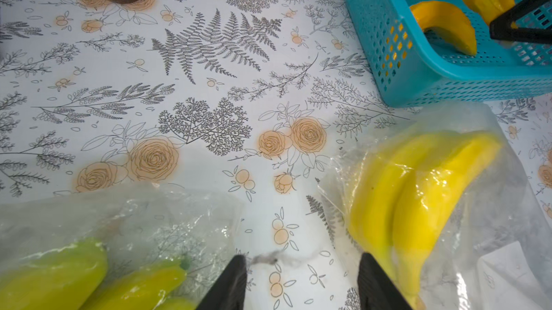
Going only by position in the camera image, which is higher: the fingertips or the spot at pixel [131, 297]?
The fingertips
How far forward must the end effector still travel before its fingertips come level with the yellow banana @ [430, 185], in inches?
Around 2.5 in
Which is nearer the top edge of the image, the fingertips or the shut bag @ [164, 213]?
The shut bag @ [164, 213]
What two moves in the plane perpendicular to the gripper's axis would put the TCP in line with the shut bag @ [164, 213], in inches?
Left by 4.3 in and down by 2.1 in
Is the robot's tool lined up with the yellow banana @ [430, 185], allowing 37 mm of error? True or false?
False
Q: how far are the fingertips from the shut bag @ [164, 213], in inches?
Around 5.7 in
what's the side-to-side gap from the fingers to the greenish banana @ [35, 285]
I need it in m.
Left by 0.117 m
